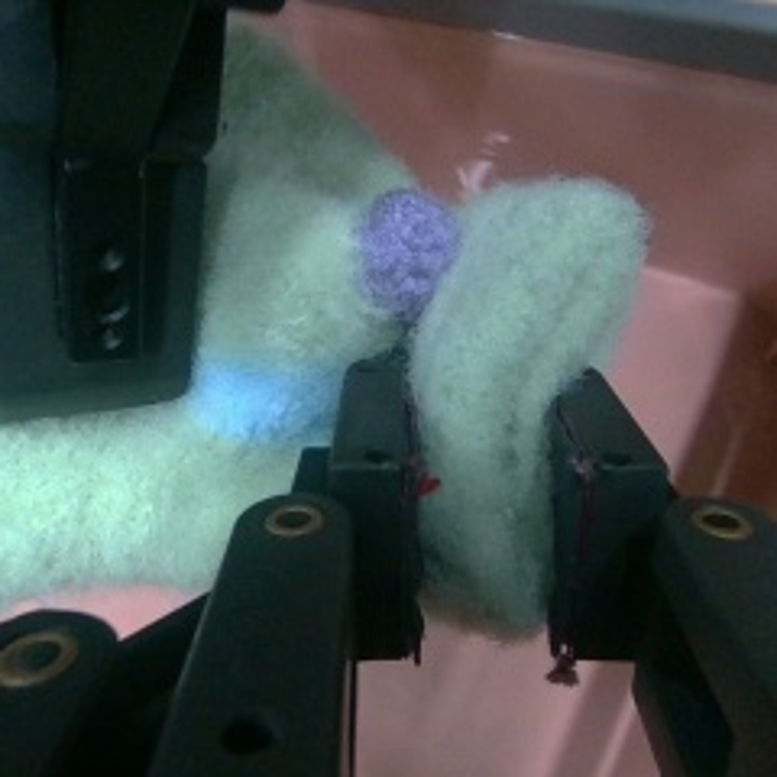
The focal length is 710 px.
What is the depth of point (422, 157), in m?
0.180
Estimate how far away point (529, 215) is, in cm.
8.9
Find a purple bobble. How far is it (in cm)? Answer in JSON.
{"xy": [409, 234], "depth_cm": 9.3}
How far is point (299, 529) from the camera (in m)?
0.069
